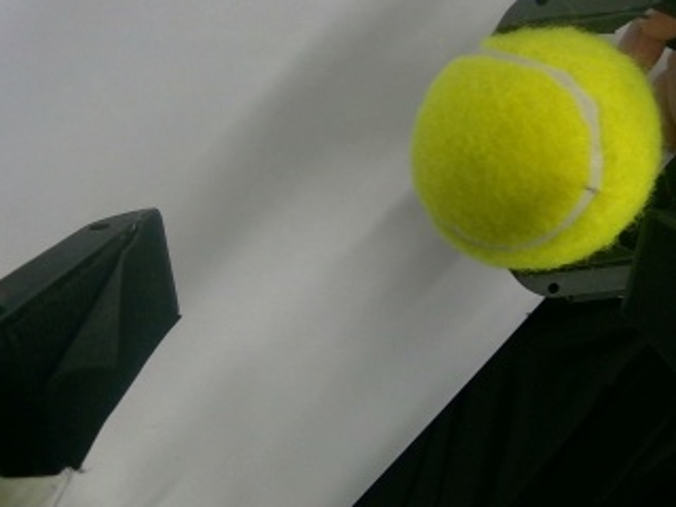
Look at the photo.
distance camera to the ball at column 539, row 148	10 centimetres.
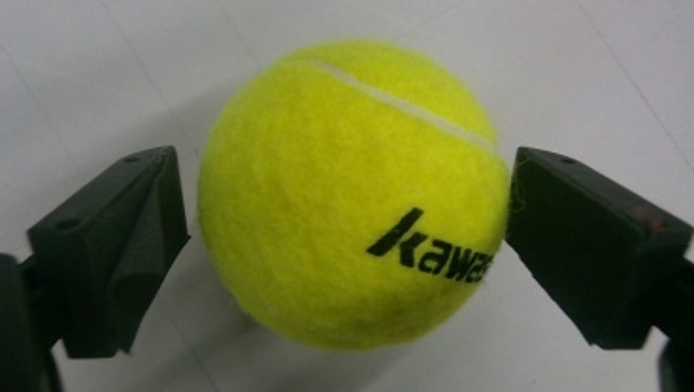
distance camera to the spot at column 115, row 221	7 centimetres.
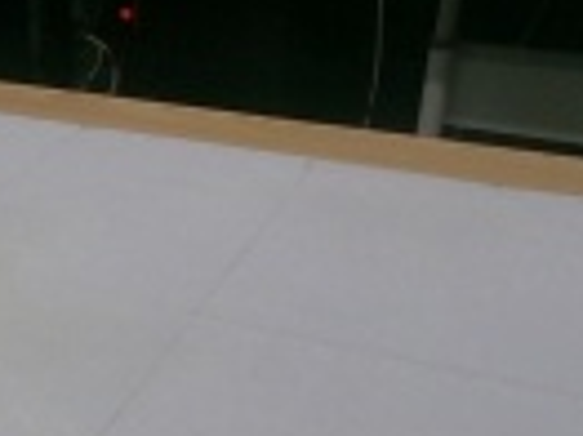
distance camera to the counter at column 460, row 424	29 centimetres.
